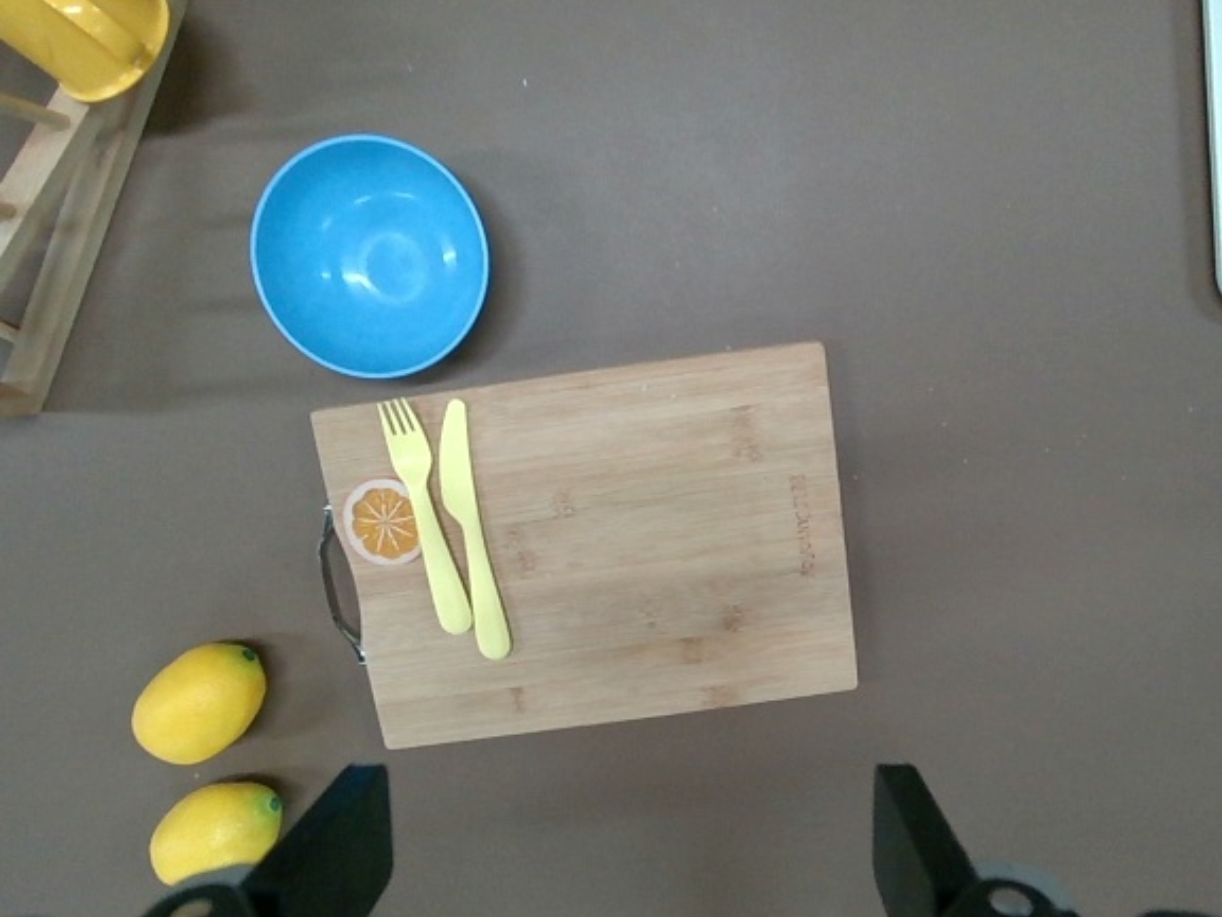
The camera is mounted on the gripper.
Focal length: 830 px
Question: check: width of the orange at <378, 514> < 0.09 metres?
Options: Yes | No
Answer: Yes

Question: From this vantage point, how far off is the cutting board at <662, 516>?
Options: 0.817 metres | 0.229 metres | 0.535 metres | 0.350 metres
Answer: 0.535 metres

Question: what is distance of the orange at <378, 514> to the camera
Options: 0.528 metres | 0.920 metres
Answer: 0.528 metres

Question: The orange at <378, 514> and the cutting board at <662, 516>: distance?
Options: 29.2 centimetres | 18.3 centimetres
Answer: 18.3 centimetres

